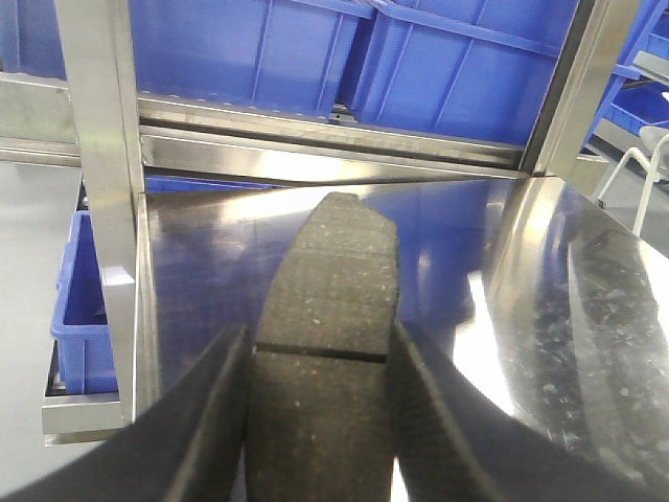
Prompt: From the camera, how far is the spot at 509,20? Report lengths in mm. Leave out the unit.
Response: 738

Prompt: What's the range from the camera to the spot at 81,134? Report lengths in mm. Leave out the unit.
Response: 558

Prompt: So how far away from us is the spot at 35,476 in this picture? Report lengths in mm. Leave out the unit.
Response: 883

